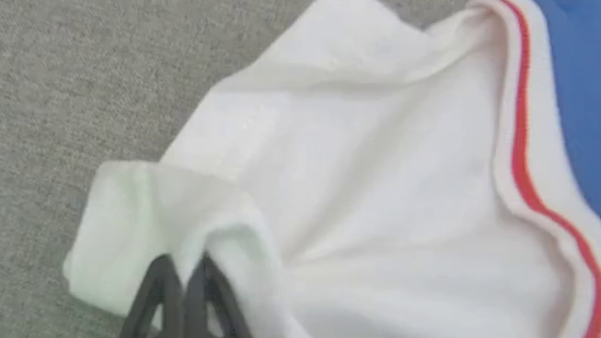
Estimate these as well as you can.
Which is farther from the spot the photo was taken from, the point at (326, 17) or the point at (10, 193)?
the point at (326, 17)
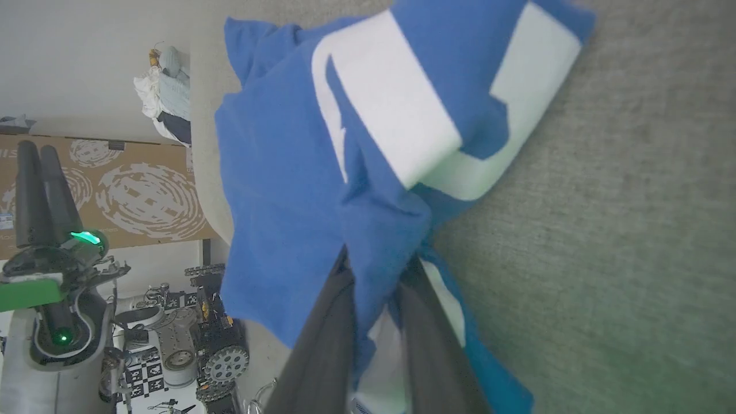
Which is farther from the spot the photo was taken from, the point at (52, 122) or the point at (160, 36)?
the point at (160, 36)
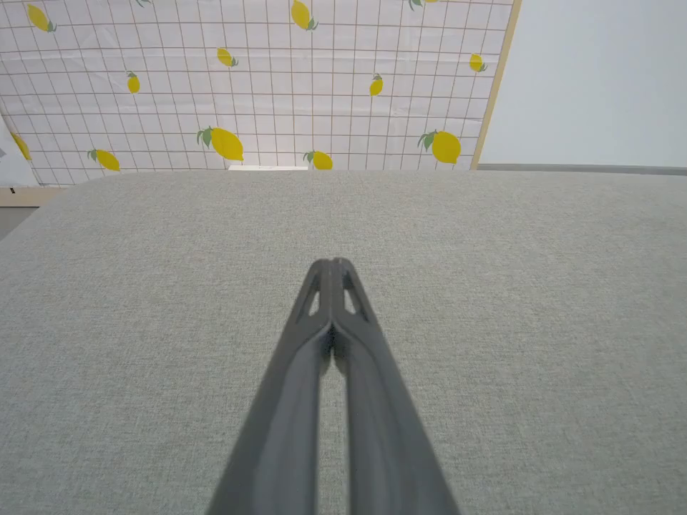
Which is farther from the spot the photo was taken from, the point at (261, 307) or the point at (111, 452)?
the point at (261, 307)
